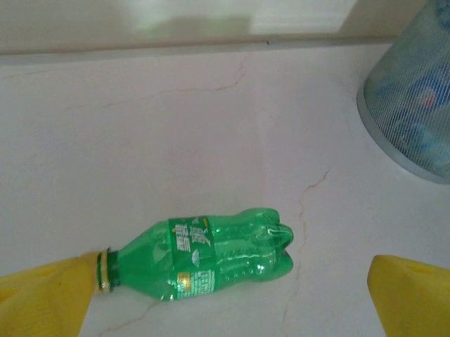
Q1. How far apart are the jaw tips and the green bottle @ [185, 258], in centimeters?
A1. 10.8 cm

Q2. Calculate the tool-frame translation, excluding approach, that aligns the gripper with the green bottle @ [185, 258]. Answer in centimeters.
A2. left by 3.0 cm, then down by 6.9 cm

